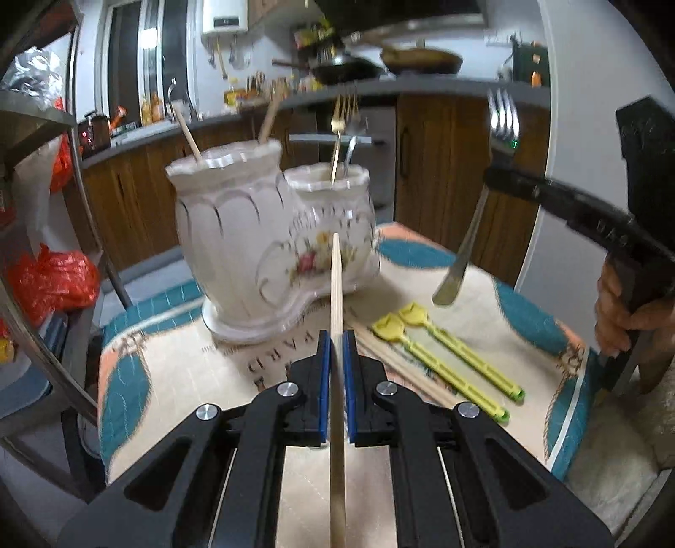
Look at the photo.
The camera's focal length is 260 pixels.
| camera-to-spot at pixel [453, 85] distance | 0.412 m. |
| the printed mat near [182, 379] z distance from camera | 0.177 m. |
| the wooden chopstick near [336, 290] z-depth | 0.148 m. |
| depth order the gold fork near [340, 131] vs the white floral two-cup ceramic holder near [253, 248] - farther | The gold fork. |
